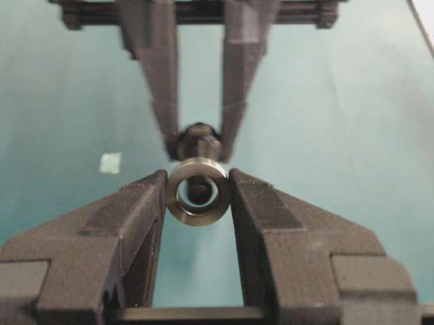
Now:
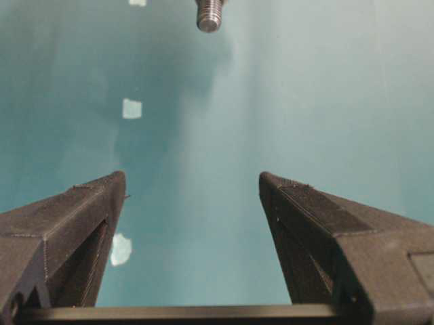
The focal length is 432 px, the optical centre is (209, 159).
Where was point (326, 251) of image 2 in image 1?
on the gripper
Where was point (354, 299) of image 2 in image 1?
on the gripper
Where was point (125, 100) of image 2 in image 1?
hidden
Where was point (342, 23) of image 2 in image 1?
[326, 184]
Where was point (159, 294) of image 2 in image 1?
out of view
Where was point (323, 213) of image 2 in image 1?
on the gripper
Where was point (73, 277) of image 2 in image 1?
on the gripper
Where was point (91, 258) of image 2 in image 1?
on the gripper
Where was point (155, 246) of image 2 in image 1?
out of view
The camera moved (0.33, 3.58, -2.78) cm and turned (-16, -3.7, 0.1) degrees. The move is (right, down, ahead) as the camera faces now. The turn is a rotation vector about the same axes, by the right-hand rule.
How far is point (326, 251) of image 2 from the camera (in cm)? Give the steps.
Same point in image 1: it moves with the camera, so can't triangulate
Depth ≈ 8.8 cm
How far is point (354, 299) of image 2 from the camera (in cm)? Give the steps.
Same point in image 1: it moves with the camera, so can't triangulate
Depth ≈ 7.5 cm
